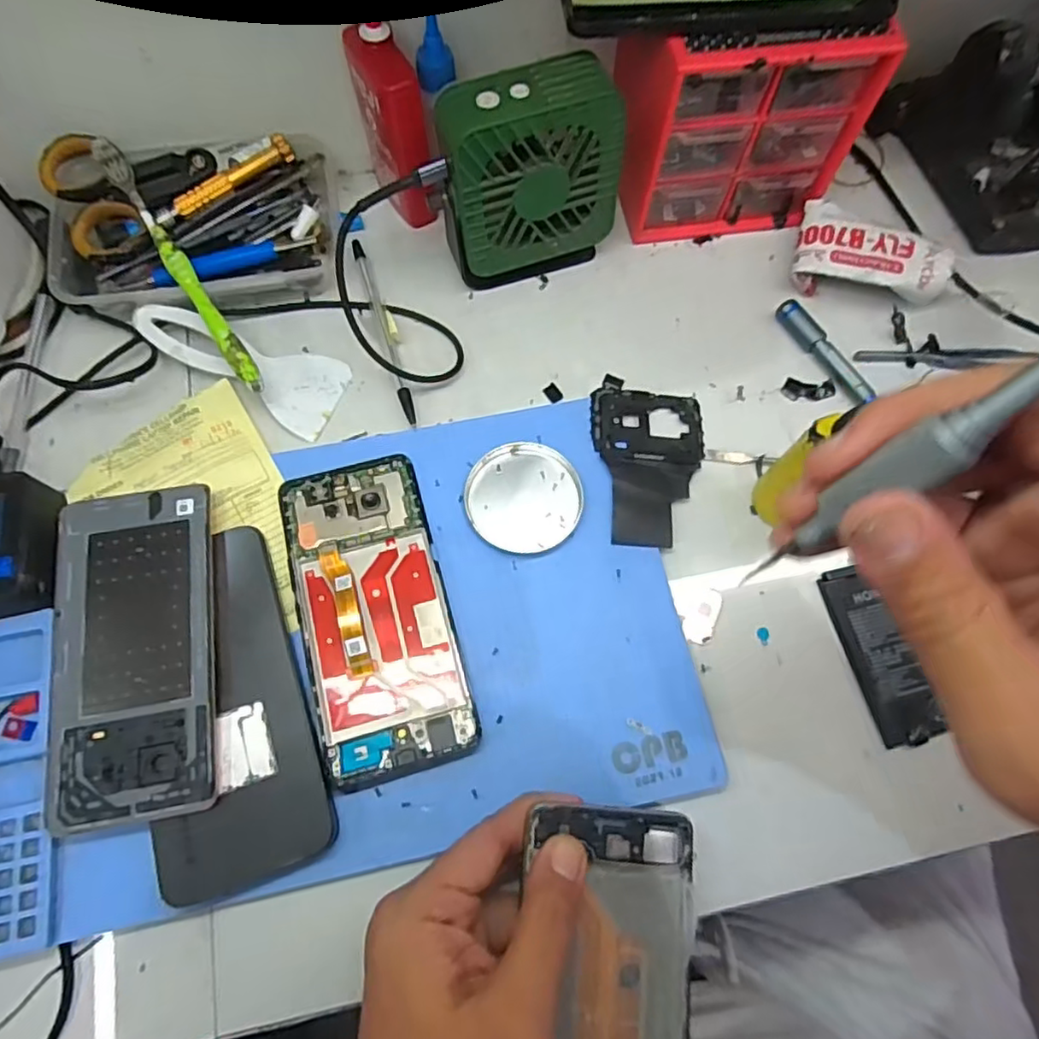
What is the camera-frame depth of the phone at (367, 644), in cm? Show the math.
Edges: (333, 469), (410, 773)
Physical size parallel to the image plane ≈ 16.2 cm
Size in pixels = √((410 − 333)² + (773 − 469)²) = 314 px
Focal length ≈ 630 px
Distance = focal length × physical size ÷ size in pixels = 630 × 16.2 ÷ 314 = 32.5 cm
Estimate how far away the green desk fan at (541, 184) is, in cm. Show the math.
Edges: (529, 63), (529, 277)
Physical size parallel to the image plane ≈ 12.6 cm
Size in pixels = 277 − 63 = 214 px
Distance = focal length × physical size ÷ size in pixels = 630 × 12.6 ÷ 214 = 37.1 cm
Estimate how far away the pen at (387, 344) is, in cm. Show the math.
Edges: (358, 238), (416, 426)
Physical size parallel to the image plane ≈ 12.2 cm
Size in pixels = √((416 − 358)² + (426 − 238)²) = 197 px
Distance = focal length × physical size ÷ size in pixels = 630 × 12.2 ÷ 197 = 39.0 cm
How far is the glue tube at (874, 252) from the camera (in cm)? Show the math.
Edges: (796, 243), (950, 284)
Physical size parallel to the image plane ≈ 10.3 cm
Size in pixels = √((950 − 796)² + (284 − 243)²) = 159 px
Distance = focal length × physical size ÷ size in pixels = 630 × 10.3 ÷ 159 = 40.8 cm
